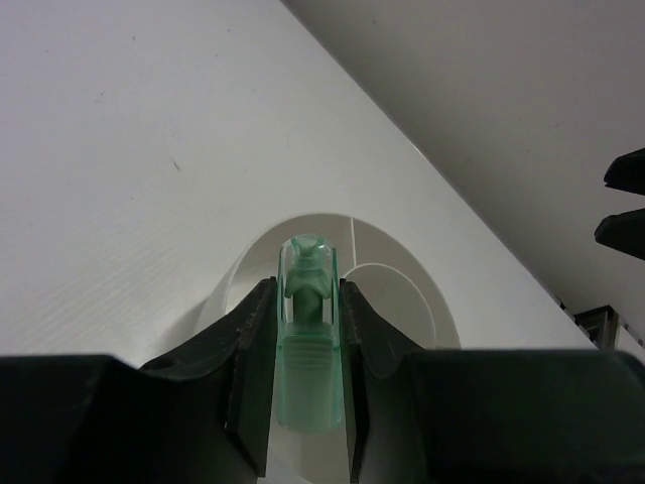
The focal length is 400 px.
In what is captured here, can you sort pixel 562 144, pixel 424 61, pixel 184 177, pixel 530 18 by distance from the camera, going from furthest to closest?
1. pixel 424 61
2. pixel 562 144
3. pixel 530 18
4. pixel 184 177

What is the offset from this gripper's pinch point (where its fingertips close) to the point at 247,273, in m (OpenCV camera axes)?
(-0.034, -0.003, 0.053)

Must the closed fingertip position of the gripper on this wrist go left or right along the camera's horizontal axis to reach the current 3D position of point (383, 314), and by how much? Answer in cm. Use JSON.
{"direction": "right", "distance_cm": 3.7}

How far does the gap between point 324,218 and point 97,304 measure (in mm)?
147

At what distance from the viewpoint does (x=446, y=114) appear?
0.513 meters

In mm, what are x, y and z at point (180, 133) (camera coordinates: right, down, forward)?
(-119, -89, 323)

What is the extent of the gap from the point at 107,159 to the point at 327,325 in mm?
225

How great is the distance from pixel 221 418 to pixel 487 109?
0.509 metres

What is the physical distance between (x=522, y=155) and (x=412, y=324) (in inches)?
14.83

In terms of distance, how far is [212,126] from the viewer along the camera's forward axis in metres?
0.342

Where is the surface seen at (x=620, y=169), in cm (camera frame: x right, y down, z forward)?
(13.0, -3.2, 17.3)

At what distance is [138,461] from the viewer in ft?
0.146

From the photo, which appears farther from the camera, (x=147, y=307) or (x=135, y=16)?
(x=135, y=16)

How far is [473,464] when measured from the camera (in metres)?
0.029

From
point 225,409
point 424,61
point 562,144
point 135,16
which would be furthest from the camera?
point 424,61

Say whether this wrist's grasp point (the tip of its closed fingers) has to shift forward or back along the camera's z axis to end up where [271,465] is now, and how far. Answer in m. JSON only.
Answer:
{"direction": "forward", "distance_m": 0.019}

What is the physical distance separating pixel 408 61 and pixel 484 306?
0.318 m

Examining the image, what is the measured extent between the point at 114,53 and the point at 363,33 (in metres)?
0.317

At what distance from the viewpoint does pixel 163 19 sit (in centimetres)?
37.0

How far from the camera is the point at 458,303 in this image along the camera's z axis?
399mm

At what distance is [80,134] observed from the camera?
0.279m

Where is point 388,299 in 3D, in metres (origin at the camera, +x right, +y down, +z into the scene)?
(0.033, 0.031, 0.211)

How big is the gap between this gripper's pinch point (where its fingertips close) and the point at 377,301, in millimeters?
72

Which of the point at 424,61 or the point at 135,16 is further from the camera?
the point at 424,61

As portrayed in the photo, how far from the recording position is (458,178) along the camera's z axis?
0.549m

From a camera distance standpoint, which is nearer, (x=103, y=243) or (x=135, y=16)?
(x=103, y=243)

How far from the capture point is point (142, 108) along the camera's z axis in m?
0.315
